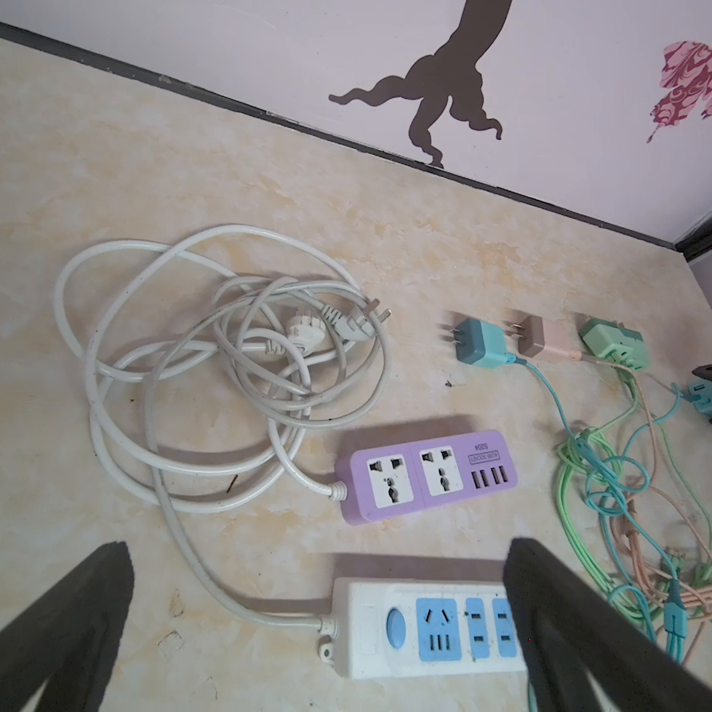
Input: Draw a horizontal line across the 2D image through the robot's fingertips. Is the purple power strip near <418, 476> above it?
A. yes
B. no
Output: A.
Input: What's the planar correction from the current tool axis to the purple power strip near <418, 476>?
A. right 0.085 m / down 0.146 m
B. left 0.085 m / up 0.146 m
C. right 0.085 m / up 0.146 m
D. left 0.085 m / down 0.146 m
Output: A.
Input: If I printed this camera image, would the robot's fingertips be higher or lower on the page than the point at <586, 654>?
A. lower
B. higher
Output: B.
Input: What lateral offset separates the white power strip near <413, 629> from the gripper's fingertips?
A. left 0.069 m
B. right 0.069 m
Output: B.
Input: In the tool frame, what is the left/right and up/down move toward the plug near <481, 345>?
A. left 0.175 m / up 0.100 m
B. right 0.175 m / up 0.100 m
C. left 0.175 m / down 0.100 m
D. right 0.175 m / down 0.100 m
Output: D.
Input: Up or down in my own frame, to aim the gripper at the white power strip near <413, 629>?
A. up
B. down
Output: B.
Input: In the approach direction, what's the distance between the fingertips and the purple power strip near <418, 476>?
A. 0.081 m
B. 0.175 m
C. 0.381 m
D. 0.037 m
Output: B.
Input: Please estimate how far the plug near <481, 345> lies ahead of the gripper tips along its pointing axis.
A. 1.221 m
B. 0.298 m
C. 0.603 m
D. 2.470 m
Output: B.
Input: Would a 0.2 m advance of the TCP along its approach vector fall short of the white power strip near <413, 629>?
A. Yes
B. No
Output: B.
